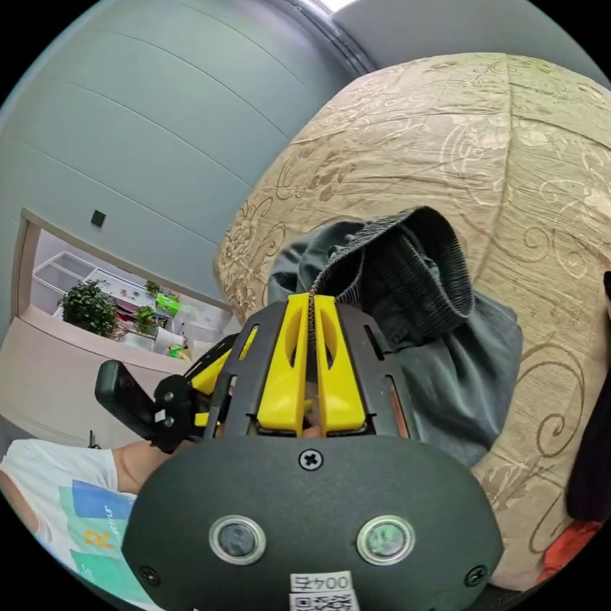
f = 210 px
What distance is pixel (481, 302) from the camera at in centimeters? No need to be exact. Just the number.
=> 25
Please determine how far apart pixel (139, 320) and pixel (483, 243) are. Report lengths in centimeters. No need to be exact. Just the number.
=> 471
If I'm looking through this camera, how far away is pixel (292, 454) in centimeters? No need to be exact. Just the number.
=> 5
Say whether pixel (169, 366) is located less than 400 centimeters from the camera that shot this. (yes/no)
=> Yes
